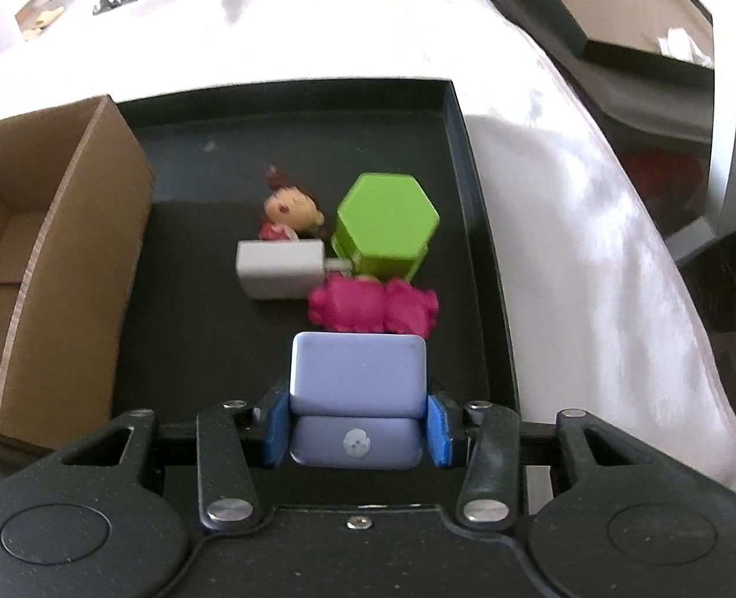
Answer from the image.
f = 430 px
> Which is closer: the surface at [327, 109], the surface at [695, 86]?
The surface at [327, 109].
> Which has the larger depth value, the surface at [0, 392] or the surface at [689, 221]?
The surface at [689, 221].
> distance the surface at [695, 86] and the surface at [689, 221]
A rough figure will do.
Approx. 22 cm.
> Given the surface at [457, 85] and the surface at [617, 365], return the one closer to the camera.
The surface at [617, 365].
